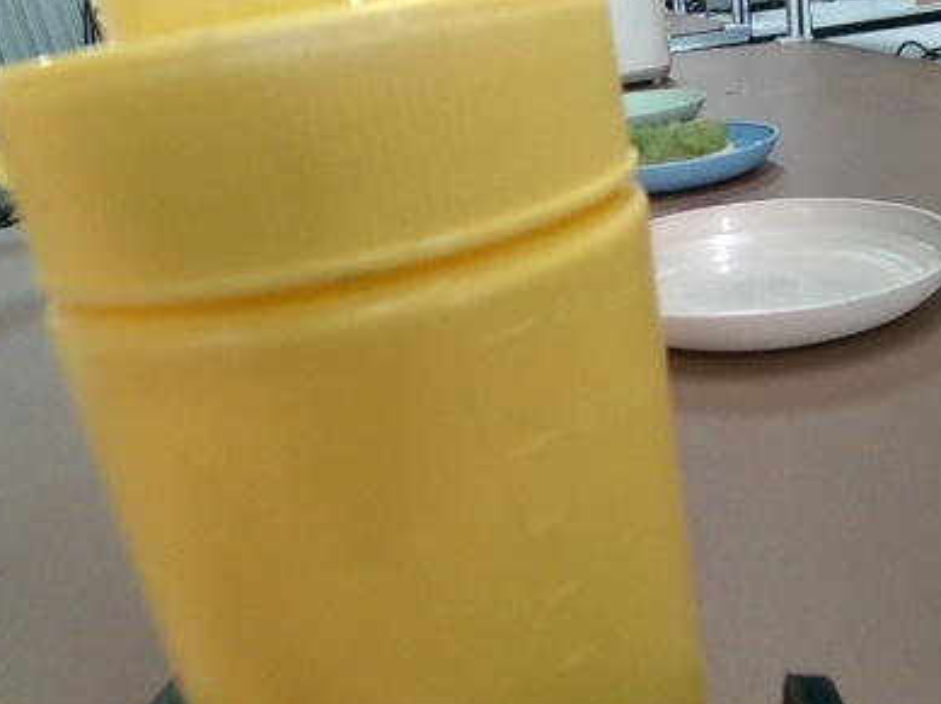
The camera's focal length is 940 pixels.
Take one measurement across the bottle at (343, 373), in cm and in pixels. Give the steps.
Physical size ≈ 5.7 cm
Endpoints: (86, 427), (656, 308)
Apparent size = √((656 - 86)² + (427 - 308)²) = 582 px
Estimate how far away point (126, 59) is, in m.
0.07
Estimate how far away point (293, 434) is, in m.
0.08
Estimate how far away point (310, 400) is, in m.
0.08
